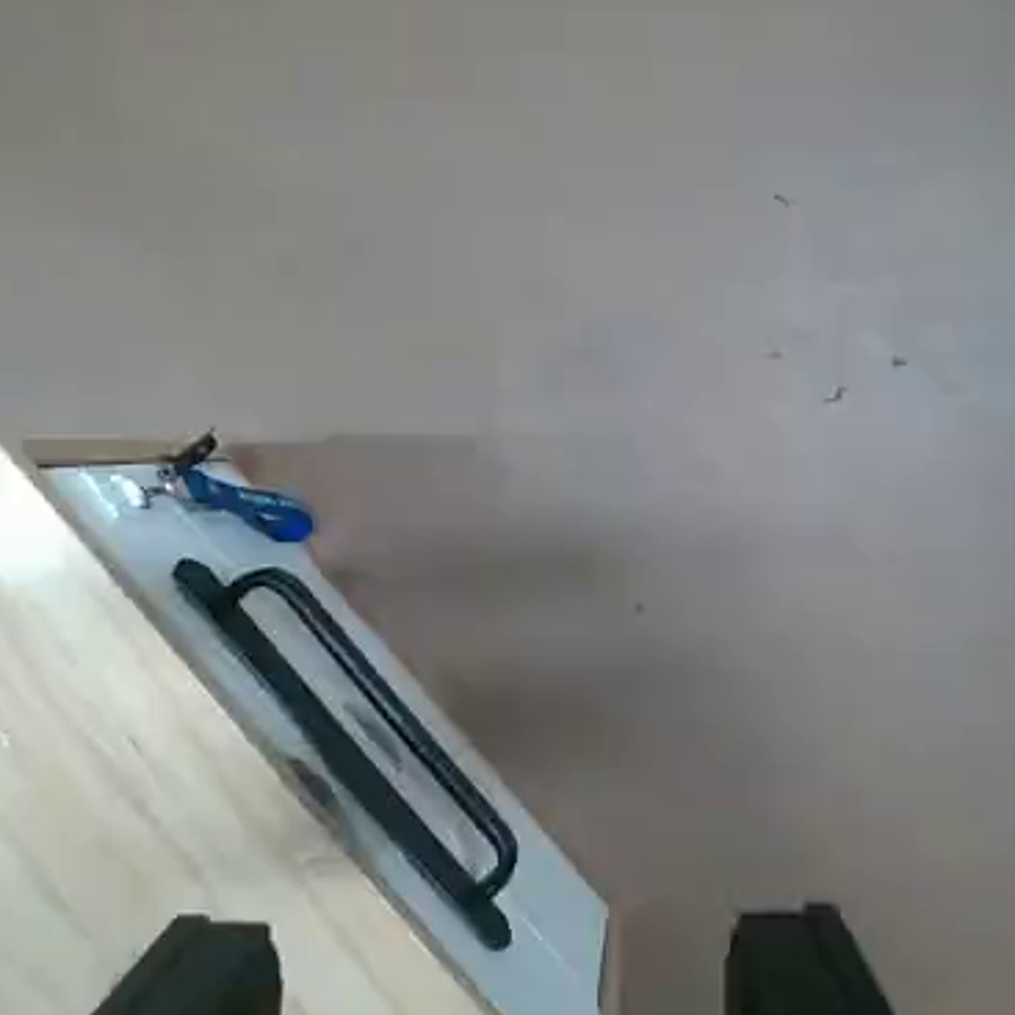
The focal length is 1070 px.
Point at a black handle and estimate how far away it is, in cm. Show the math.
Pixel: (222, 598)
Edges: (235, 579), (499, 892)
Span in the image = sqrt((499 - 235)^2 + (892 - 579)^2) = 409 px
Physical span: about 16.6 cm
Depth = focal length * physical span / span in the image = 1070 * 16.6 / 409 = 43.4 cm
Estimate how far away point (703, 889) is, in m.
0.597
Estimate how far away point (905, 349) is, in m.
0.548
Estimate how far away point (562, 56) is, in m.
0.540
